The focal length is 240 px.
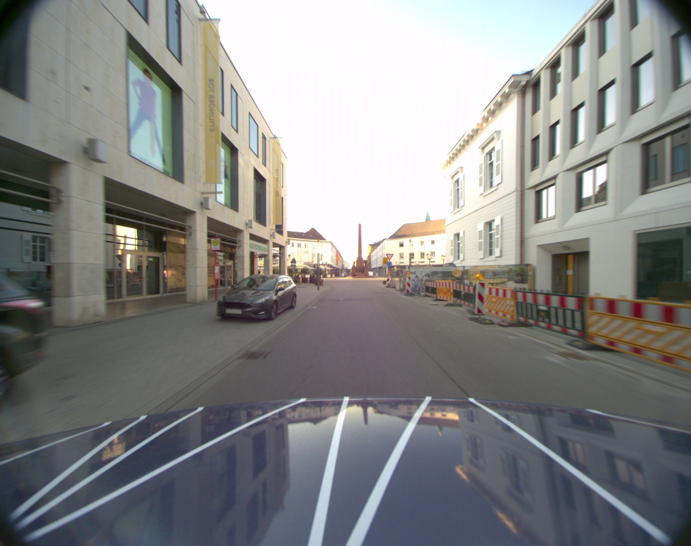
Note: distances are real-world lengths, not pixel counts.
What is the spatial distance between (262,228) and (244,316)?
1350 cm

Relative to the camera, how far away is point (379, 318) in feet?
29.2

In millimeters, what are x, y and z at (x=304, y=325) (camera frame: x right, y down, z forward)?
(-1402, 1639, 8044)

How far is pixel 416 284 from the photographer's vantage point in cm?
1676

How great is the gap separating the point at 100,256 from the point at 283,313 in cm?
582

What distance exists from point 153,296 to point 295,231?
61.1 metres

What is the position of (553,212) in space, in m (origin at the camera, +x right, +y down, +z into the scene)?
(12.46, -3.82, 14.66)

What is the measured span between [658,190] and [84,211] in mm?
18336

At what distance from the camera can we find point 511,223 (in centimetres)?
1545

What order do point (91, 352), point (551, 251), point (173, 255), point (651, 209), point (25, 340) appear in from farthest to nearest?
1. point (173, 255)
2. point (551, 251)
3. point (651, 209)
4. point (91, 352)
5. point (25, 340)

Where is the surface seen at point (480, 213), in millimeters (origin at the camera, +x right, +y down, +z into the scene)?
(10622, -4936, 19292)

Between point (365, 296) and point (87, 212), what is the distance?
1348 centimetres

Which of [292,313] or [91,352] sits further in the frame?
[292,313]

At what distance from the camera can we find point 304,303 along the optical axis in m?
13.2

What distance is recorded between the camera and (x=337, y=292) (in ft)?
67.4

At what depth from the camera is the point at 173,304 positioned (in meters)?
11.4

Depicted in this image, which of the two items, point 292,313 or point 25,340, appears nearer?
point 25,340

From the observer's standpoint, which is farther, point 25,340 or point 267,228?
point 267,228

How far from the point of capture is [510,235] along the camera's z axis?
50.8 ft

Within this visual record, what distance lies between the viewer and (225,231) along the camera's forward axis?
15621mm

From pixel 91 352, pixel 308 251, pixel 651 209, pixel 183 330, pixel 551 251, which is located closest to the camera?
pixel 91 352

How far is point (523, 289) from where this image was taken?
14.4m

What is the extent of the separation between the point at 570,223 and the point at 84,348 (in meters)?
18.4
